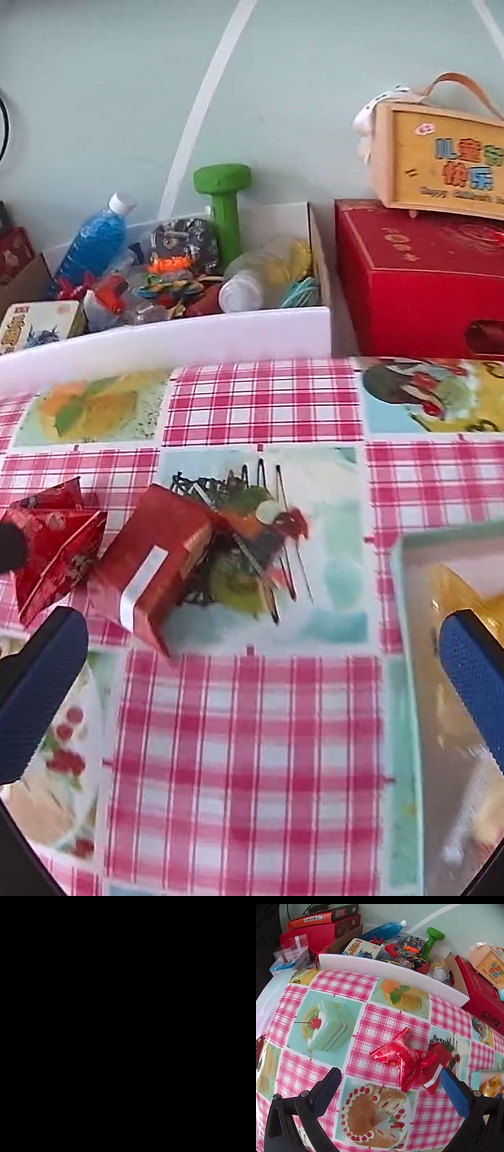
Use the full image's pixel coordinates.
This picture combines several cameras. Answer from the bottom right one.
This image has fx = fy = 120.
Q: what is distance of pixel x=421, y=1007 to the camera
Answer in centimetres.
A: 22.9
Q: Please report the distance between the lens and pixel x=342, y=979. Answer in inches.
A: 9.2
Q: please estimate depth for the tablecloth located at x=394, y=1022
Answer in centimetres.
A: 21.0
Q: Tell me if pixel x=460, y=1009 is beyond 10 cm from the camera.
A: Yes
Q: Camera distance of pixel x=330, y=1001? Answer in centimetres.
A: 20.8
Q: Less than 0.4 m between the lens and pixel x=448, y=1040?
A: Yes
